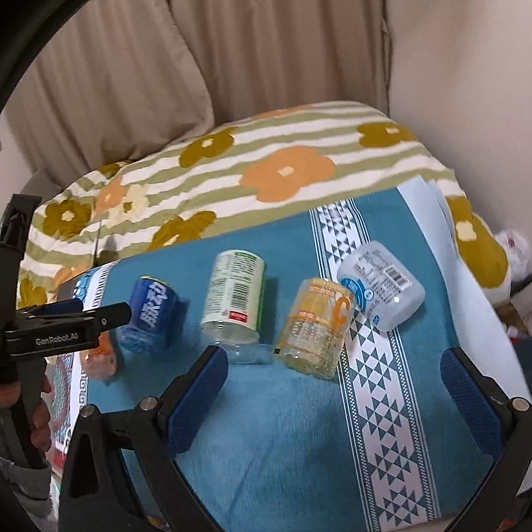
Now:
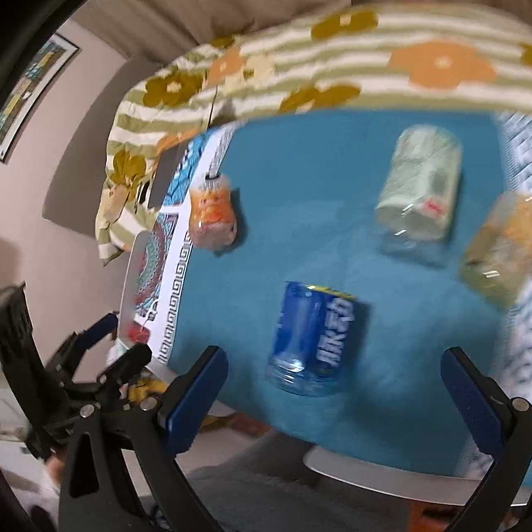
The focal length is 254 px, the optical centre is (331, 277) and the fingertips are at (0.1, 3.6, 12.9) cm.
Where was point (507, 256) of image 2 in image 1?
[303, 334]
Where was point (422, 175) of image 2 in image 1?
[225, 292]
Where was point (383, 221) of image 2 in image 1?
[210, 336]
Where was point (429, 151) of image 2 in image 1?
[230, 271]
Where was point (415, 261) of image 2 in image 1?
[244, 364]
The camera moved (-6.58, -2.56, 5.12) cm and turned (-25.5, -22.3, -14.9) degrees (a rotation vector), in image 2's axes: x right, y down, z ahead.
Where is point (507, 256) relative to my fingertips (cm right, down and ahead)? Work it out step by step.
Same point in image 1: (303, 334)
Lens distortion: too large to triangulate
Estimated depth ≈ 14.4 cm
Right of the camera ≈ 12.1 cm
Down from the camera ≈ -1.5 cm
From the fingertips = (right, down, depth) − fingertips = (12.1, -1.5, 14.4) − (0.1, 3.6, 12.9) = (12.0, -5.1, 1.5) cm
Between the fingers? no
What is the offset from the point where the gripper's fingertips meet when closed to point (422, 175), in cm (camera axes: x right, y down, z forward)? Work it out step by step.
Same point in image 1: (225, 292)
Lens distortion: too large to triangulate
Estimated depth ≈ 17.0 cm
Right of the camera ≈ 6.8 cm
Down from the camera ≈ -7.6 cm
From the fingertips = (right, down, depth) − fingertips = (6.8, -7.6, 17.0) − (0.1, 3.6, 12.9) = (6.7, -11.2, 4.1) cm
Between the fingers? no
